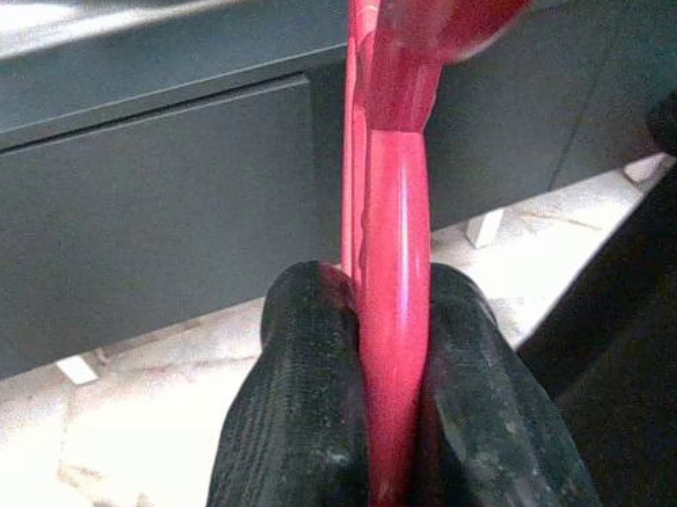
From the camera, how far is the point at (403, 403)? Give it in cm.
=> 6.7 cm.
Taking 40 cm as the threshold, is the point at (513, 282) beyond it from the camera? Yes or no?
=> Yes.
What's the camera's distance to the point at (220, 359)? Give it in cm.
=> 93.6 cm.
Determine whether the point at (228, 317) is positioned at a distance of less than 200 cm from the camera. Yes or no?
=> Yes.
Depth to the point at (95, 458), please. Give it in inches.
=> 33.1 in.
